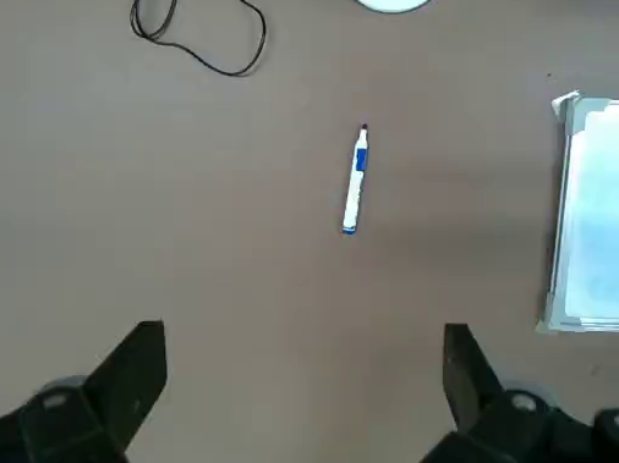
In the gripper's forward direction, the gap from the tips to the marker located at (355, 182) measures 44cm.
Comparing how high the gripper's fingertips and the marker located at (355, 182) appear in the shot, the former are lower.
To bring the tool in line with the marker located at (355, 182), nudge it right.
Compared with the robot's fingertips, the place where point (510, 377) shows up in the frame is lower.
